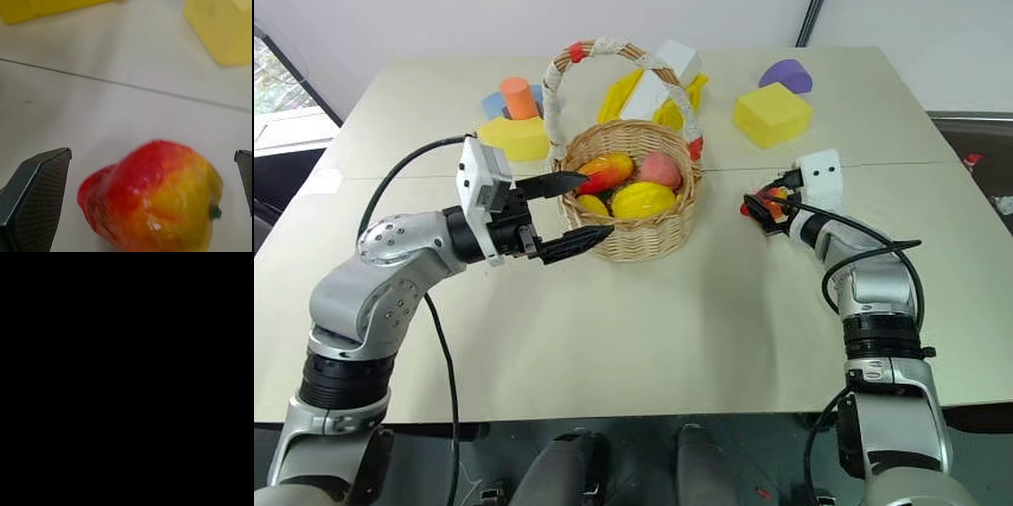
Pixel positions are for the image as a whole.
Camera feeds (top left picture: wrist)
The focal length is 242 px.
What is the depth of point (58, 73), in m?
0.206
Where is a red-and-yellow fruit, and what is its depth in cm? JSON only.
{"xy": [151, 204], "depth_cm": 8.9}
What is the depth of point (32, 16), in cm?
25.2
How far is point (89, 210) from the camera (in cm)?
11.2
